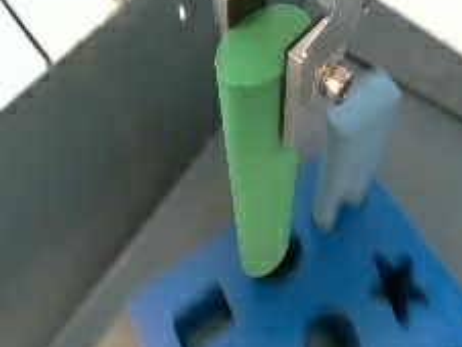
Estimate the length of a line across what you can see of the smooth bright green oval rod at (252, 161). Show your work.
Physical size ≈ 14.7 cm
Opposite edges: (243, 271), (266, 9)
Apparent size = √((266 - 243)² + (271 - 9)²) = 263 px
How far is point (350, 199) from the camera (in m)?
0.283
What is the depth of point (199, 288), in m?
0.262
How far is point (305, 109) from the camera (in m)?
0.120
